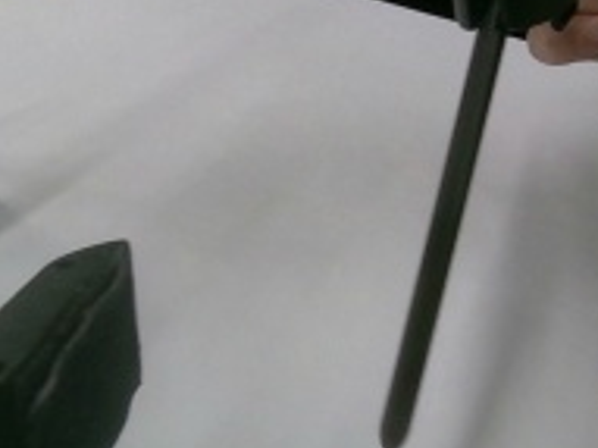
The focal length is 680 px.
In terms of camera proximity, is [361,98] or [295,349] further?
[361,98]

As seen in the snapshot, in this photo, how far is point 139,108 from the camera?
1.143 ft

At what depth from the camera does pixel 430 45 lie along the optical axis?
18.60 inches

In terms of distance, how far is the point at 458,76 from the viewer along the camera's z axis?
17.18 inches

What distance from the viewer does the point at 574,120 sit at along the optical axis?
0.405 meters

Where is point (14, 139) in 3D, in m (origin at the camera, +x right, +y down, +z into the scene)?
(-0.129, -0.038, 0.310)

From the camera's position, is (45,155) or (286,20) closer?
(45,155)

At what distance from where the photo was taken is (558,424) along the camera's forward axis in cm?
21.8

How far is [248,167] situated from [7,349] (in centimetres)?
25.4

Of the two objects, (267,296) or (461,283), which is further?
(461,283)

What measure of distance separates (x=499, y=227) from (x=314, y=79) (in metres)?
0.153

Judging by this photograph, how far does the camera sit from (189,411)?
0.671ft

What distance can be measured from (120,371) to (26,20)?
0.388 m

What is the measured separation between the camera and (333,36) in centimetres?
46.3

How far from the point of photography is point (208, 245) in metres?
0.269

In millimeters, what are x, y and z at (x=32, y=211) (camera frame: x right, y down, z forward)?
(-106, -5, 271)

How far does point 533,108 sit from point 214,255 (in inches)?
9.63

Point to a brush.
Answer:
(443, 224)
